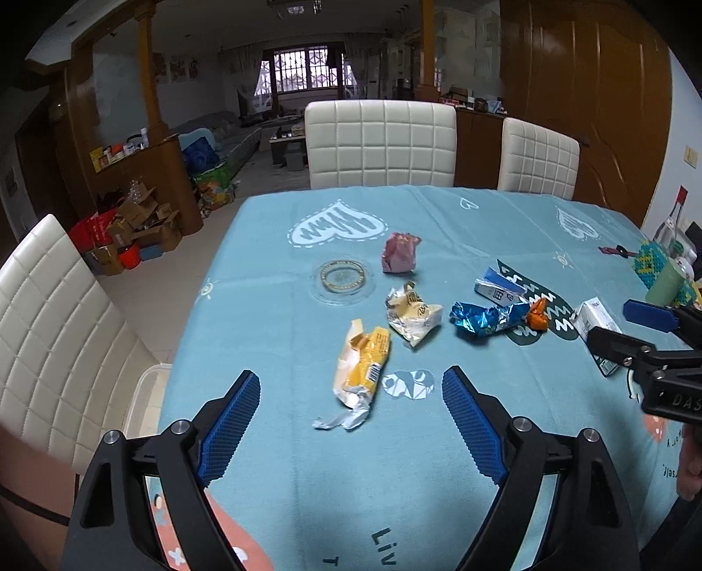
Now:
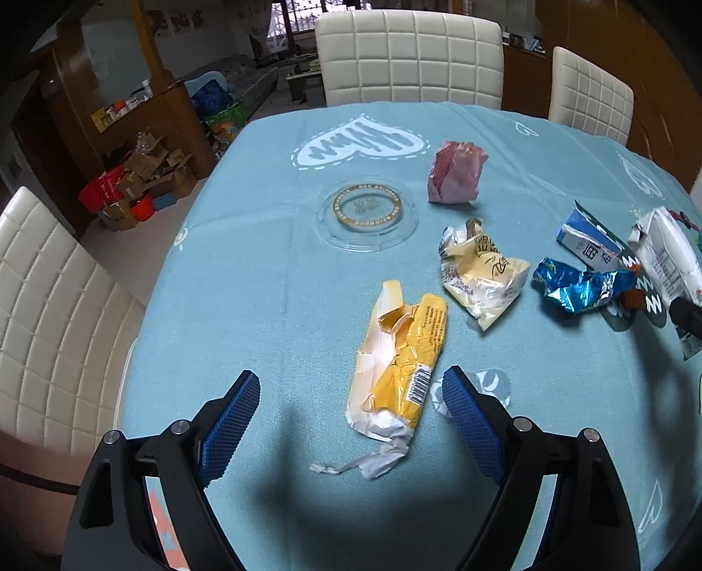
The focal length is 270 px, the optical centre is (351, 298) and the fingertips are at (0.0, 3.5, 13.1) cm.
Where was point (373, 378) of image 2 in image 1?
[347, 372]
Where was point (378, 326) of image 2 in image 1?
[349, 345]
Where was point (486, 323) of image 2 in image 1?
[414, 343]
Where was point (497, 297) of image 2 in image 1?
[420, 327]
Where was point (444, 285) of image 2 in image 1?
[389, 323]
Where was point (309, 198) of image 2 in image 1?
[303, 269]
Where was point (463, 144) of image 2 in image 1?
[402, 235]
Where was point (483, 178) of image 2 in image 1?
[421, 253]
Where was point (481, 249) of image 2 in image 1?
[411, 300]
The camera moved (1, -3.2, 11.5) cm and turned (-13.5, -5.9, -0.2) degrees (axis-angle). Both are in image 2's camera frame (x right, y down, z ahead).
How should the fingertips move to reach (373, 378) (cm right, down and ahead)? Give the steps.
Same point in image 1: (347, 372)
Lens distortion: small
Corrected for the turn = (347, 372) rotated by (13.5, 5.9, 0.2) degrees = (375, 307)
Disparity in y = 307 − 378 = -71 px
Pixels from centre = 307 − 298 = 9 px
Depth = (focal length × move down − pixels from centre × move ahead) ÷ disparity = (270 × (-3.2) − 9 × 11.5) ÷ (-71) = (-864 − 103.5) ÷ (-71) = -967.5 ÷ (-71) = 13.6 cm
Right of the camera ≈ 1.2 cm
Down from the camera ≈ 4.2 cm
Offset = (right, down, depth) − fingertips = (1.2, 4.2, 13.6) − (0.0, 3.5, 13.1) = (1.2, 0.7, 0.5) cm
Between the fingers? yes
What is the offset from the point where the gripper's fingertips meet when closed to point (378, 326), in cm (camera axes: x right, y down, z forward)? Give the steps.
Same point in image 1: (349, 345)
Lens distortion: small
Corrected for the turn = (349, 345) rotated by (13.5, 5.9, 0.2) degrees = (377, 281)
Disparity in y = 281 − 326 = -45 px
Pixels from centre = 281 − 298 = -17 px
Depth = (focal length × move down − pixels from centre × move ahead) ÷ disparity = (270 × (-3.2) − (-17) × 11.5) ÷ (-45) = (-864 − (-195.5)) ÷ (-45) = -668.5 ÷ (-45) = 14.9 cm
Right of the camera = (x − centre x) × depth ÷ focal length = (378 − 351) × 14.9 ÷ 270 = 1.5 cm
Down from the camera = (y − centre y) × depth ÷ focal length = (326 − 298) × 14.9 ÷ 270 = 1.5 cm
Offset = (right, down, depth) − fingertips = (1.5, 1.5, 14.9) − (0.0, 3.5, 13.1) = (1.5, -2.0, 1.8) cm
Between the fingers? no
